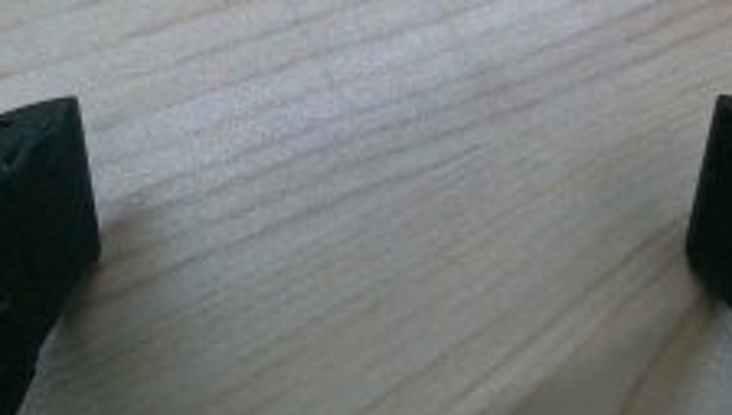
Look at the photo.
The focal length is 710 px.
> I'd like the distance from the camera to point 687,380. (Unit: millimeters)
Estimated at 99 millimeters.
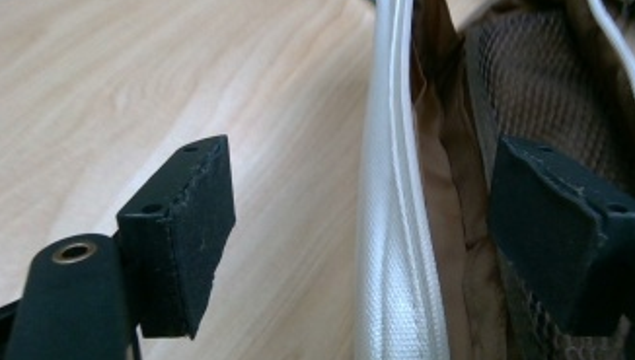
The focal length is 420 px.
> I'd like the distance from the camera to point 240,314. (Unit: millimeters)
Estimated at 181 millimeters.
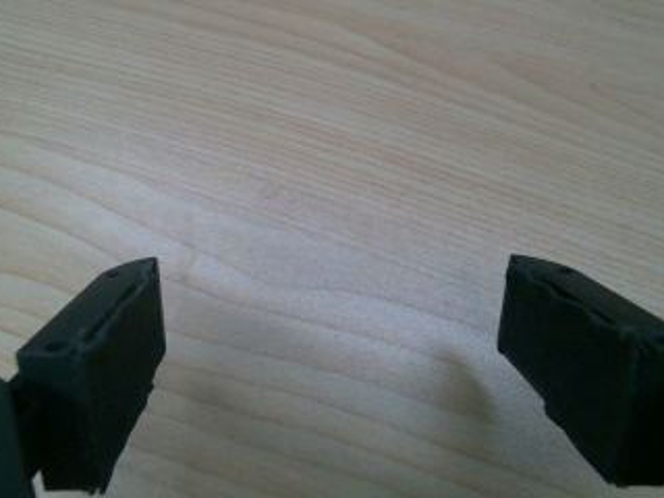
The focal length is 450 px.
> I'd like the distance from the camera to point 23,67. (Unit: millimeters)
Estimated at 160 millimeters.
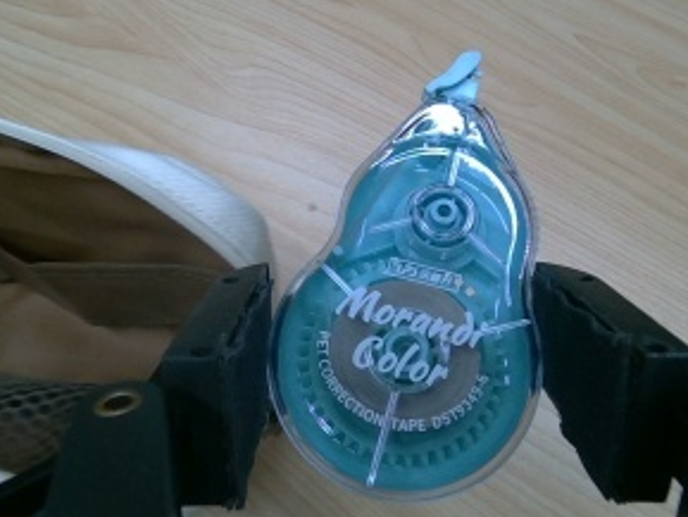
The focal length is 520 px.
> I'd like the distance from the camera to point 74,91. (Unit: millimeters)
Estimated at 269 millimeters.
